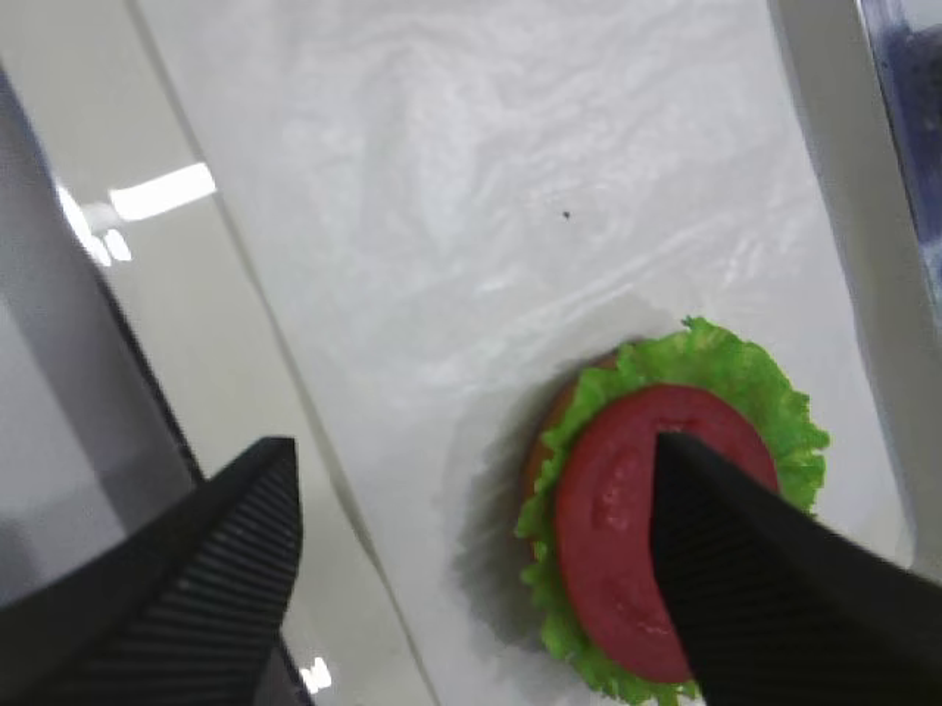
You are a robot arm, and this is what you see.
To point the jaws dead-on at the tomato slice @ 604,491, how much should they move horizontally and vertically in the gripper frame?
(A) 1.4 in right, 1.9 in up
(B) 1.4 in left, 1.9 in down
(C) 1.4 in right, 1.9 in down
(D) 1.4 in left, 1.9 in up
(C) 1.4 in right, 1.9 in down

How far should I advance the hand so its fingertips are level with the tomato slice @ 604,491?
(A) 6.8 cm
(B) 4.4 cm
(A) 6.8 cm

